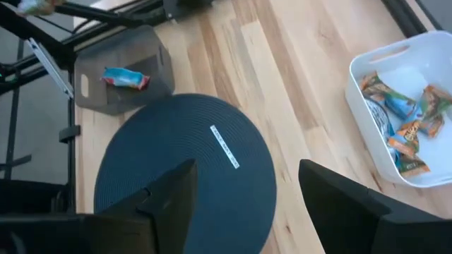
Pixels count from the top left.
Q: Ignoring left-right and up-down, how far ahead of the fingers along the gripper's axis is the white bin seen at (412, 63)? A rough figure will do.
A: ~286 millimetres
Q: How far across, left or right, is the white bin from the jaws? A rough figure will do.
A: 289 millimetres right
